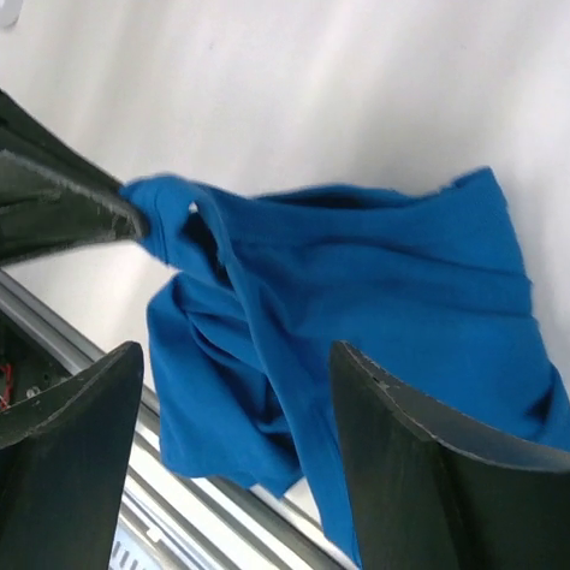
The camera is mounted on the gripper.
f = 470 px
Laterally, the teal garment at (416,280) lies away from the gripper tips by 9.7cm right.
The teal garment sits 25.8cm from the camera.
